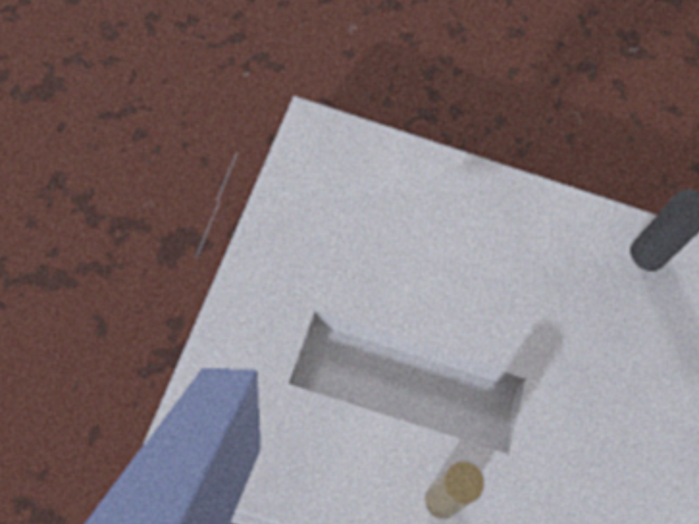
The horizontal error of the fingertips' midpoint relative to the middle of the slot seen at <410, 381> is 2 centimeters.
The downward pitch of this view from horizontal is 66°.
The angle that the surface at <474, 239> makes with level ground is 0°.
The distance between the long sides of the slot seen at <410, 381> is 2 centimeters.
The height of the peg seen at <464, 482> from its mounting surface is 2 centimeters.
